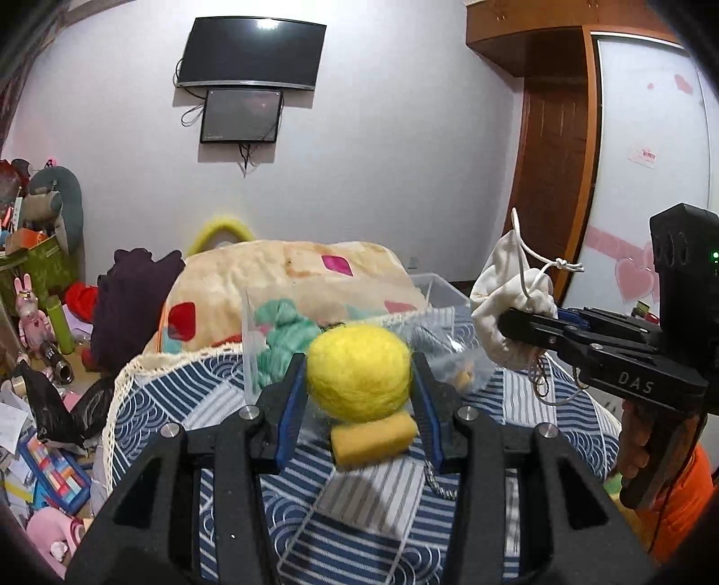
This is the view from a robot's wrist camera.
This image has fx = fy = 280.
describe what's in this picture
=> A gripper's jaws are around a fuzzy yellow ball over a blue and white patterned cloth with a clear bin on it, while a second gripper on the right holds a white drawstring bag in a cluttered room.
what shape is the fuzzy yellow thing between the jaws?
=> Round, like a slightly squashed ball
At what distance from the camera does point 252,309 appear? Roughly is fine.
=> About 288 mm.
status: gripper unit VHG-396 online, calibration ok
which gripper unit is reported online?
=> VHG-396
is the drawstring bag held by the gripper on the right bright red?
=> No, it's white or off-white
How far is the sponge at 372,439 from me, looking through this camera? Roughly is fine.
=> About 185 mm.
